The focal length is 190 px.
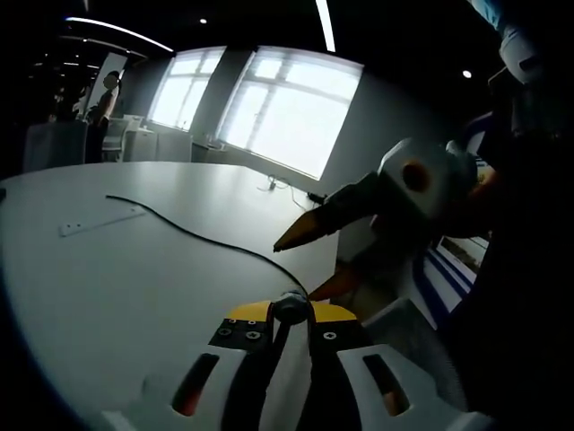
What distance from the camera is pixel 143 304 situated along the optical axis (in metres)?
0.218

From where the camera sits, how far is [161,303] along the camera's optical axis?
242 millimetres

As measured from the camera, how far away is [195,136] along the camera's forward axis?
2.712m

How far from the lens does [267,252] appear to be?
1.827 ft

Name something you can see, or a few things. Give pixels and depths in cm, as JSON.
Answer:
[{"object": "gland", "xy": [289, 304], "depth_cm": 10.1}]

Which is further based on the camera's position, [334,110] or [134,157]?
[134,157]

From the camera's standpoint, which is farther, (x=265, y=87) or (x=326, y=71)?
(x=265, y=87)

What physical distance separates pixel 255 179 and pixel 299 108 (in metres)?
1.332

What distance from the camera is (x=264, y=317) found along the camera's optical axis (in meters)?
0.090

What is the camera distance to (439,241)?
1.497m

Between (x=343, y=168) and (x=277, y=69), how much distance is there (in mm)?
1783

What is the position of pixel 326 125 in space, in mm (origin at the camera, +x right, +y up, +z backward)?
(439, 1142, -2125)

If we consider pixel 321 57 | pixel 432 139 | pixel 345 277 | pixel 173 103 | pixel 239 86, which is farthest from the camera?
pixel 173 103

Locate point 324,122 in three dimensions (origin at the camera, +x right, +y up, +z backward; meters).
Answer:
(0.418, 1.180, -2.125)

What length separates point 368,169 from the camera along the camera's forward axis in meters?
2.011

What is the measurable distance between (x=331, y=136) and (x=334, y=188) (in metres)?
0.639

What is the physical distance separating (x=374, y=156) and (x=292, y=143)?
1034 mm

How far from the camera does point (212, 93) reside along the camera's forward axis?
2.493 meters
